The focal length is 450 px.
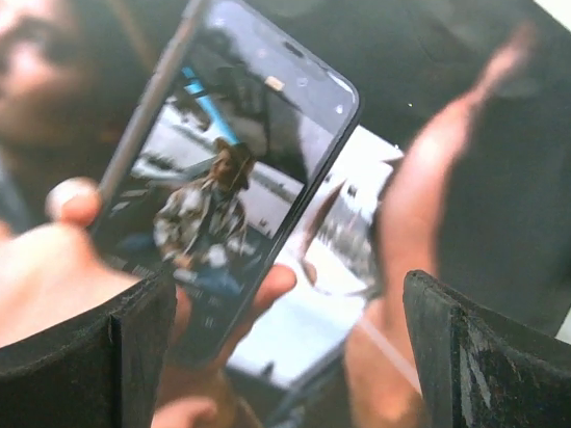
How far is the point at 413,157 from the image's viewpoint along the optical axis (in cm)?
18.2

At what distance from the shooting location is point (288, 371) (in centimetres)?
20.1

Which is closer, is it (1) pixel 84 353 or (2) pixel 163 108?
(1) pixel 84 353

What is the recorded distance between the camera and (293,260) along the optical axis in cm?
18.9

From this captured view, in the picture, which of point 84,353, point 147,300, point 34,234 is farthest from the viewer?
point 34,234

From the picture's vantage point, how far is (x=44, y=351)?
8.1 cm

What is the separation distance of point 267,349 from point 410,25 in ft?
0.472

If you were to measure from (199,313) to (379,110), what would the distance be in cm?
11.0

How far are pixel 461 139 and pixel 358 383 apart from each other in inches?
4.56

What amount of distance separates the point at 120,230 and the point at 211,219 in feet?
0.115

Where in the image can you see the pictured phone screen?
(240, 194)

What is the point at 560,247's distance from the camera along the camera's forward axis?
17.1cm

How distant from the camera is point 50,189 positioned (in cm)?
16.9

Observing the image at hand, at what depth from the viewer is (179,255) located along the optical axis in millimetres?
181

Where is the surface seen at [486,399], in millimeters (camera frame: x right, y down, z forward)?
(39, 36, 86)

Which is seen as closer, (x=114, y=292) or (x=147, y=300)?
(x=147, y=300)

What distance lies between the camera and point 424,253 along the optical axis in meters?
0.190

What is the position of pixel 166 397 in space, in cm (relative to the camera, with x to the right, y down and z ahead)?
(-5.2, 8.1, 19.6)
